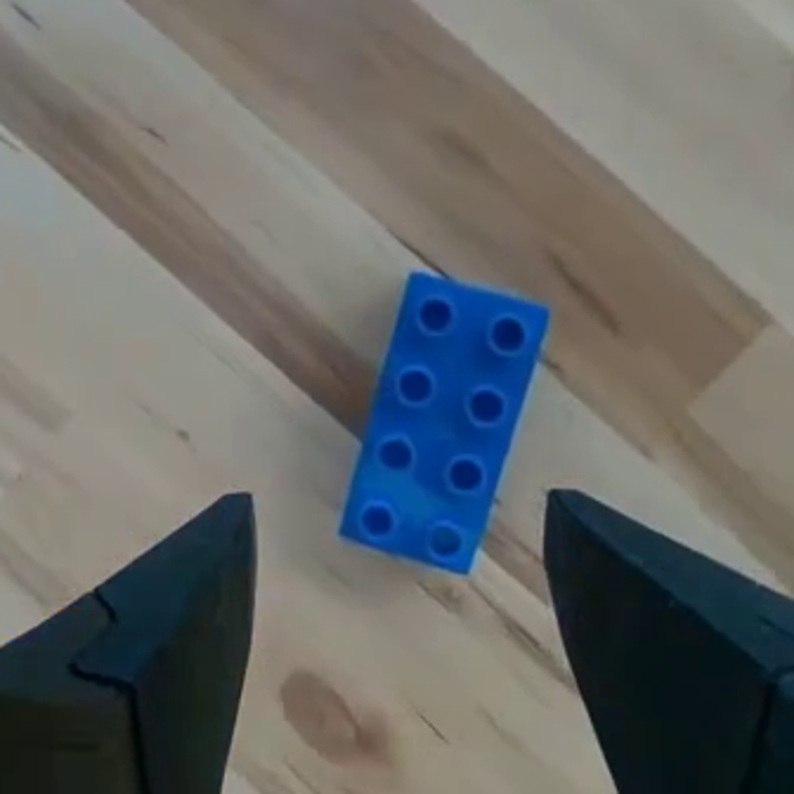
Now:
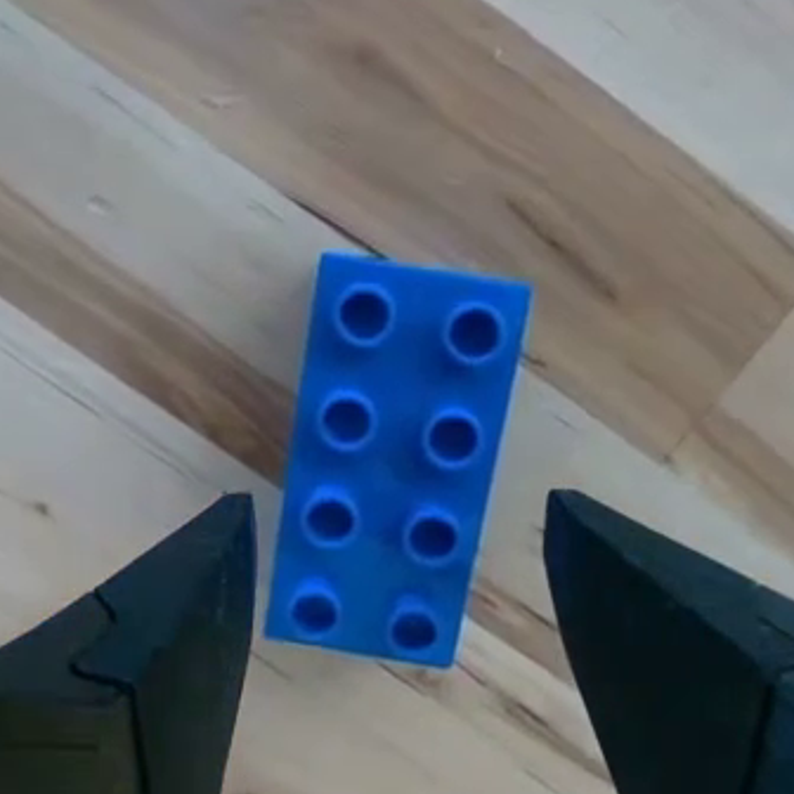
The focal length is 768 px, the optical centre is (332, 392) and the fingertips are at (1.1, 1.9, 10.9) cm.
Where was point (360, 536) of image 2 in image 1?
[415, 468]
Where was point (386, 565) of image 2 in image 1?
[431, 492]
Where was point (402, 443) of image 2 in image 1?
[451, 405]
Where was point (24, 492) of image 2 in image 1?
[173, 422]
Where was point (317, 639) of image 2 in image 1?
[378, 541]
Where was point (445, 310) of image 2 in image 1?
[489, 317]
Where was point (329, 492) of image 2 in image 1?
[397, 434]
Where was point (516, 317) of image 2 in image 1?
[537, 327]
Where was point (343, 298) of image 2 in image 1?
[422, 303]
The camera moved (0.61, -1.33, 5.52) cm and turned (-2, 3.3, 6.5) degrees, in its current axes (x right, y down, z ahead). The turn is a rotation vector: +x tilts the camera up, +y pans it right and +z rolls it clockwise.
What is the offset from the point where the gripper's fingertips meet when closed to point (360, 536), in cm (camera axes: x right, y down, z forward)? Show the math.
Same point in image 1: (415, 468)
Lens distortion: small
With the camera's turn undone = (415, 468) rotated by (2, -3.3, -6.5) degrees = (377, 433)
Parallax in y = 433 - 536 = -103 px
Pixels from centre = 433 - 392 = 41 px
Depth = (focal length · move down - pixels from centre · move ahead) / parallax = (768 · (-1.33) - 41 · 5.52) / (-103) = (-1021.44 - 226.32) / (-103) = -1247.76 / (-103) = 12.1 cm
Right of the camera = (x - centre x) · depth / focal length = (360 - 332) · 12.1 / 768 = 0.4 cm
Down from the camera = (y - centre y) · depth / focal length = (536 - 392) · 12.1 / 768 = 2.3 cm
From the fingertips = (right, down, depth) - fingertips = (0.4, 2.3, 12.1) - (1.1, 1.9, 10.9) = (-0.7, 0.4, 1.2) cm
Between the fingers? maybe
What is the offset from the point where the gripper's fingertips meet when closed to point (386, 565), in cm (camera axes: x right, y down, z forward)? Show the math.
Same point in image 1: (431, 492)
Lens distortion: small
With the camera's turn undone = (431, 492) rotated by (2, -3.3, -6.5) degrees = (395, 455)
Parallax in y = 455 - 565 = -110 px
Pixels from centre = 455 - 392 = 63 px
Depth = (focal length · move down - pixels from centre · move ahead) / parallax = (768 · (-1.33) - 63 · 5.52) / (-110) = (-1021.44 - 347.76) / (-110) = -1369.2 / (-110) = 12.4 cm
Right of the camera = (x - centre x) · depth / focal length = (386 - 332) · 12.4 / 768 = 0.9 cm
Down from the camera = (y - centre y) · depth / focal length = (565 - 392) · 12.4 / 768 = 2.8 cm
From the fingertips = (right, down, depth) - fingertips = (0.9, 2.8, 12.4) - (1.1, 1.9, 10.9) = (-0.2, 0.9, 1.5) cm
Between the fingers? maybe
